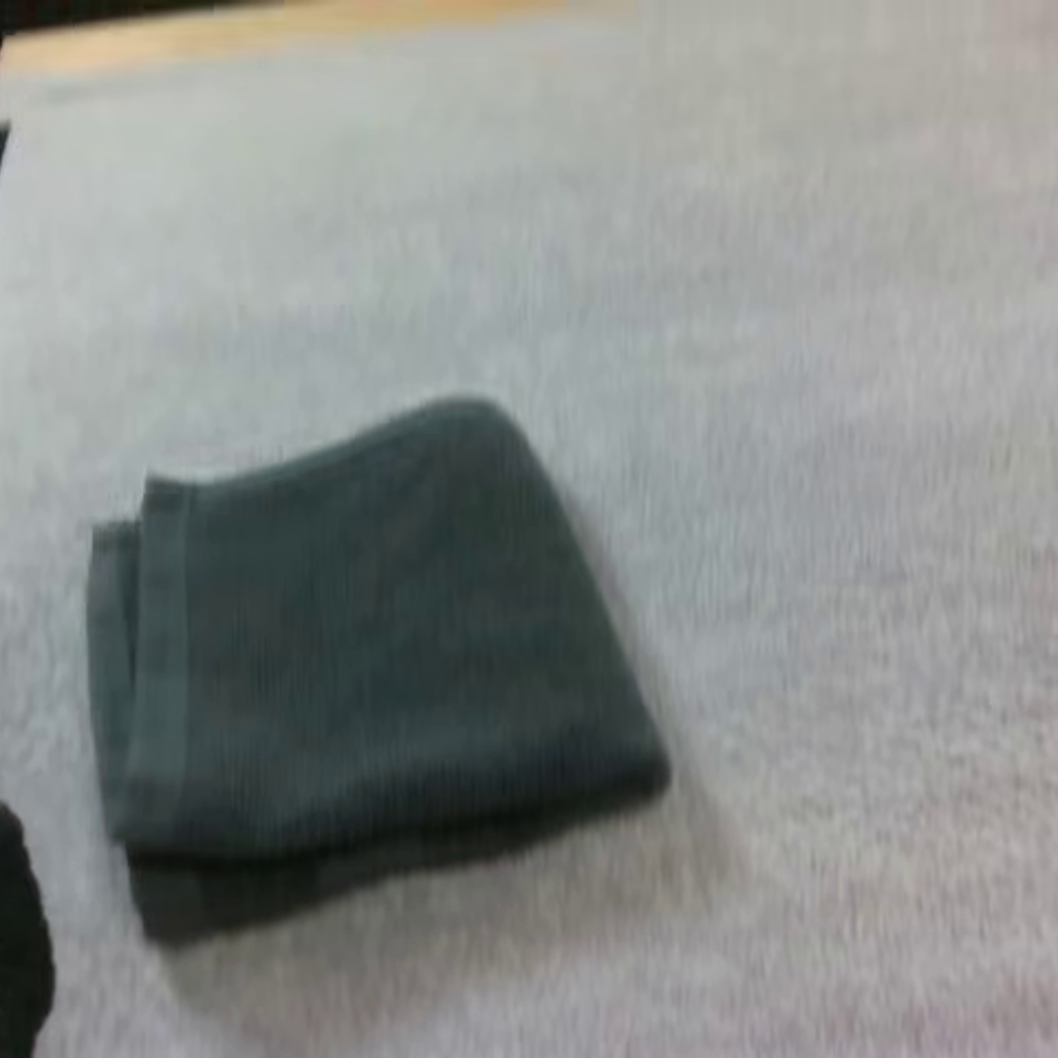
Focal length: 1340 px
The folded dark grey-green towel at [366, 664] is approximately 14.0 centimeters in width.
